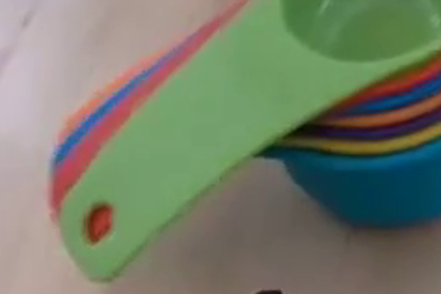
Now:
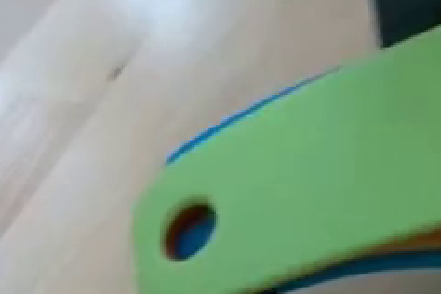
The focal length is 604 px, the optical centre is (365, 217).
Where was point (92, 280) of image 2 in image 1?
[27, 156]
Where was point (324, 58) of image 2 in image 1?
out of view
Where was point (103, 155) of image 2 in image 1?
[25, 79]
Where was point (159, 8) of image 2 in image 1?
out of view
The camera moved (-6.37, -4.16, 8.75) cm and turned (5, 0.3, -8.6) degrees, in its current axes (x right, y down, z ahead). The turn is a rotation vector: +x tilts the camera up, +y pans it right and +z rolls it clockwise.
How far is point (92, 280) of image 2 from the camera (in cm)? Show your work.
In image 1: (27, 156)
Lens distortion: small
With the camera's turn undone = (27, 156) rotated by (-5, -0.3, 8.6) degrees = (35, 159)
Shift in y = 159 - 280 = -121 px
Pixels from centre = 159 - 217 = -58 px
Depth = (focal length * move down - pixels from centre * move ahead) / shift = (604 * (-4.16) - (-58) * 8.75) / (-121) = (-2512.64 - (-507.5)) / (-121) = -2005.14 / (-121) = 16.6 cm
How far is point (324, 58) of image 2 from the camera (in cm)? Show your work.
In image 1: out of view, so can't triangulate
Depth ~ 20.2 cm
